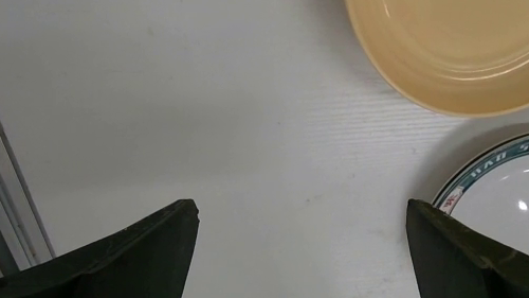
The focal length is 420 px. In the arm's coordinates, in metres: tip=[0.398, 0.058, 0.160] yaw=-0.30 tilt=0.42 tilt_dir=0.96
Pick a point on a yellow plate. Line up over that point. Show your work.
Yellow plate: pixel (482, 5)
Where the gripper would land: (276, 87)
Gap right in the image ≈ 0.131 m
Gap up in the image ≈ 0.049 m
Image right, in the arm's axes = (cos(yaw), sin(yaw)) = (cos(-0.30), sin(-0.30)) = (0.955, -0.296)
Image up, in the arm's axes = (-sin(yaw), cos(yaw)) = (0.296, 0.955)
Move = gap right · image right + gap up · image up = 0.131 · (0.955, -0.296) + 0.049 · (0.296, 0.955) = (0.140, 0.008) m
Target = tip + move = (0.398, 0.058) + (0.140, 0.008) = (0.538, 0.066) m
Length of the move = √(0.140² + 0.008²) = 0.140 m
Lined up before the move (within 0.02 m)? 0.140 ≥ 0.02, so no
